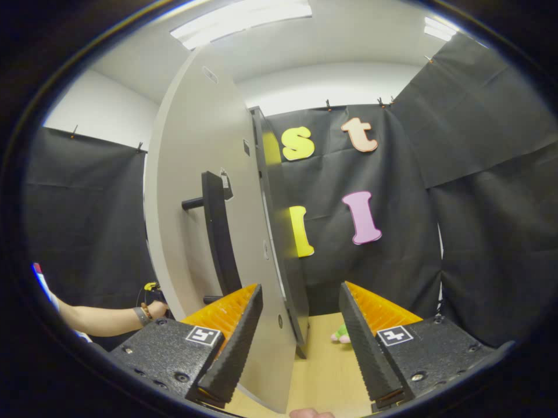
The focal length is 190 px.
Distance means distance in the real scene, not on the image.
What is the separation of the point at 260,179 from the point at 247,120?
0.627 feet

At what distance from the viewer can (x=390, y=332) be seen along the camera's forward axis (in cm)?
5.6

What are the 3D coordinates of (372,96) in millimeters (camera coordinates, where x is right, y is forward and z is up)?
(671, 1044, 986)

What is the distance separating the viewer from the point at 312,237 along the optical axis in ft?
3.140

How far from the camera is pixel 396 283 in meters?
0.824

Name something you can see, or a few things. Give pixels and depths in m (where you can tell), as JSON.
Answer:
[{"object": "small green toy", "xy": [340, 334], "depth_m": 0.441}, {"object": "wooden table", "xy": [327, 371]}, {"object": "forearm", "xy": [100, 319]}, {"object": "dark handle", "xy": [217, 232], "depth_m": 0.131}]

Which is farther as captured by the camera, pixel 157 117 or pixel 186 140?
pixel 186 140

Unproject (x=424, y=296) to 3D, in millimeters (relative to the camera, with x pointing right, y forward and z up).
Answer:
(883, 773, -623)

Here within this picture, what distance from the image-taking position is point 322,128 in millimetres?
1048

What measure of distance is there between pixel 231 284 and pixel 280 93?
5.265ft

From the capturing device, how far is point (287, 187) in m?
1.049

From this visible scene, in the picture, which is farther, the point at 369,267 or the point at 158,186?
the point at 369,267

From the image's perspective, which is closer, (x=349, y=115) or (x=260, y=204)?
(x=260, y=204)

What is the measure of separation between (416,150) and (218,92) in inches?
40.37

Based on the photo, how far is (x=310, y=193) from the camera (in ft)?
3.299

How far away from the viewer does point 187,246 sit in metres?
0.137

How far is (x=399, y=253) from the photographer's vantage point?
32.51 inches

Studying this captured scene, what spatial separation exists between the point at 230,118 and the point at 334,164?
0.789 m
